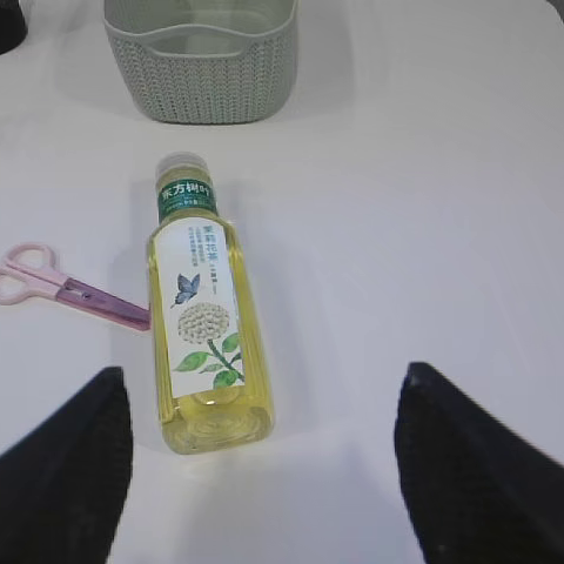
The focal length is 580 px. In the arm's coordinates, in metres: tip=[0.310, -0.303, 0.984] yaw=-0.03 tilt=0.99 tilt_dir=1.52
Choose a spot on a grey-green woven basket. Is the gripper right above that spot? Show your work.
Grey-green woven basket: pixel (201, 71)
Spot straight below the gripper: (245, 530)
Offset right in the image ≈ -0.034 m
Offset up in the image ≈ 0.318 m
Image right, in the arm's axes = (cos(yaw), sin(yaw)) = (cos(-0.03), sin(-0.03)) = (1.000, -0.030)
Image up, in the arm's axes = (-sin(yaw), cos(yaw)) = (0.030, 1.000)
Move = offset right × image right + offset up × image up = -0.034 × (1.000, -0.030) + 0.318 × (0.030, 1.000) = (-0.024, 0.319) m
New position = tip + move = (0.310, -0.303) + (-0.024, 0.319) = (0.286, 0.016) m
Length of the move = √((-0.024)² + 0.319²) = 0.320 m
Lined up (within 0.02 m)? 0.320 ≥ 0.02, so no
